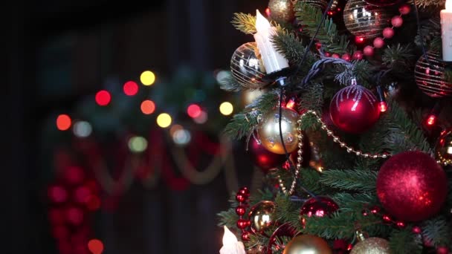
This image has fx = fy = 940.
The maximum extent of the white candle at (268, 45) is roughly 8.0 centimetres.
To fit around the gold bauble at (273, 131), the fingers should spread 5.8 centimetres.
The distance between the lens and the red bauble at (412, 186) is 100.5 centimetres.
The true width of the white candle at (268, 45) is 1.9 centimetres.
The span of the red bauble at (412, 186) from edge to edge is 7.7 centimetres.
